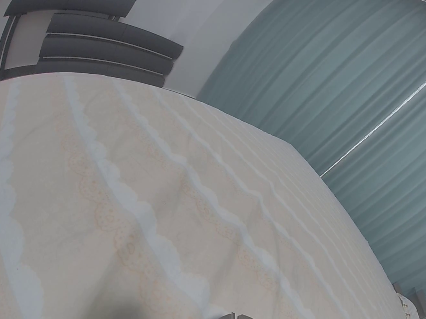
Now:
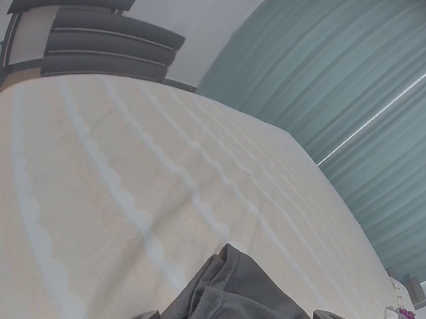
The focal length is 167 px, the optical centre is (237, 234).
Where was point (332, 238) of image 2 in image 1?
[352, 271]
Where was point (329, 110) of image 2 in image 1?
[332, 121]
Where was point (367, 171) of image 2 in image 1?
[373, 183]
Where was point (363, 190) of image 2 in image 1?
[368, 203]
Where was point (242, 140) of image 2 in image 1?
[246, 153]
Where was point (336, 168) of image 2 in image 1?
[340, 181]
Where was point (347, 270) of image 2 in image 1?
[369, 308]
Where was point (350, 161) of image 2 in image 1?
[355, 173]
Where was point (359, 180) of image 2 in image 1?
[364, 193]
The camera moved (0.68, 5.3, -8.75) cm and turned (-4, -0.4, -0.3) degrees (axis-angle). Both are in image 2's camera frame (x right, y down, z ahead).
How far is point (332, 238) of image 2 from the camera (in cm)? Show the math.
In image 1: (352, 271)
Lens distortion: too large to triangulate
Depth by eye ≈ 43.5 cm
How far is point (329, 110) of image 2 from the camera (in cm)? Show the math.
In image 1: (332, 121)
Lens distortion: too large to triangulate
Depth by eye ≈ 111.1 cm
